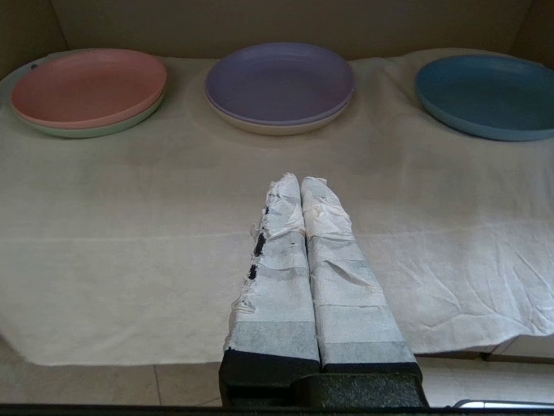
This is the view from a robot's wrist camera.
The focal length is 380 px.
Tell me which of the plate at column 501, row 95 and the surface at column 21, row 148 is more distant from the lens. The plate at column 501, row 95 is further away.
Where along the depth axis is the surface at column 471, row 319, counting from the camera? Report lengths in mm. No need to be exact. Close to 416 mm.
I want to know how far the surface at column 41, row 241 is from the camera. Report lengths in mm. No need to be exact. I'd say 386 mm.
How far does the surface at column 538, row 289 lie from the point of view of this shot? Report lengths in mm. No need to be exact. I'd estimate 414 mm.
